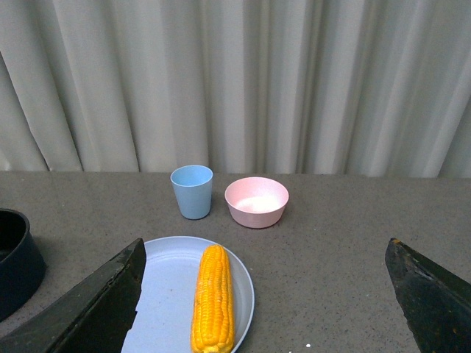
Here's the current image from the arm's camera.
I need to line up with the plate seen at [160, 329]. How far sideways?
10.2 centimeters to the left

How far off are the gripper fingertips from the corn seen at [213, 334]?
approx. 25.2 centimeters

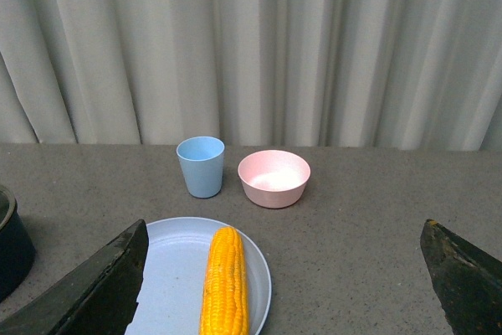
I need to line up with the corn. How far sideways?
3.3 centimeters to the left

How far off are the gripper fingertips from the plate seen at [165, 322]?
approx. 32.6 centimeters

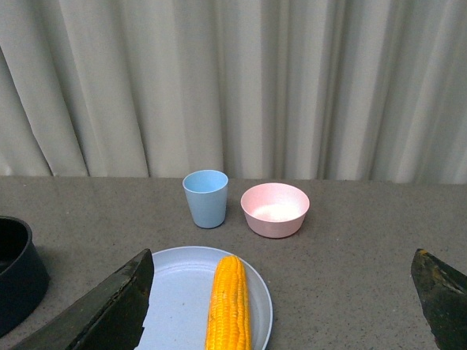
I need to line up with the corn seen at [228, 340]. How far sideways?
3.1 centimeters to the left

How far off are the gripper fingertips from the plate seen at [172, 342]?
approx. 32.7 centimeters

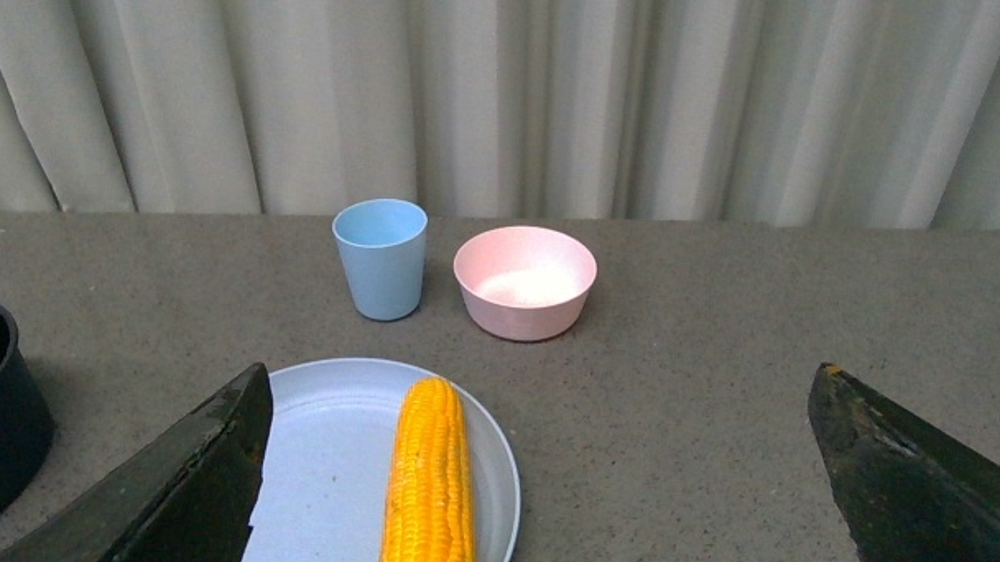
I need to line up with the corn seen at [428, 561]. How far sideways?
3.0 centimeters to the left

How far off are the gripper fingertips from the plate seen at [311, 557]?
approx. 32.5 centimeters

